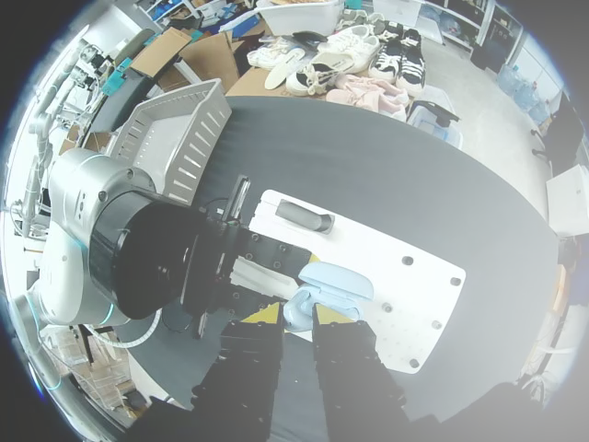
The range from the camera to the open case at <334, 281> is 10.8 cm.
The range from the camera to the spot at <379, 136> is 23.8 cm.
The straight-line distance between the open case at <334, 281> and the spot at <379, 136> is 23.1 cm.
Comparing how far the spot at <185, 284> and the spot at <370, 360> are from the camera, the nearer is the spot at <370, 360>.
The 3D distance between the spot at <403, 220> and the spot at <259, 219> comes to 18.5 cm.
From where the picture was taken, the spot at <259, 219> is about 24.9 cm away.
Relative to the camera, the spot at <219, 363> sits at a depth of 6.3 cm.
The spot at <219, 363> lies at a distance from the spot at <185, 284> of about 7.5 cm.
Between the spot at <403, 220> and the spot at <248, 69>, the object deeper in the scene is the spot at <248, 69>.
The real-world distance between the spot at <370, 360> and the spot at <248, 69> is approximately 149.7 cm.
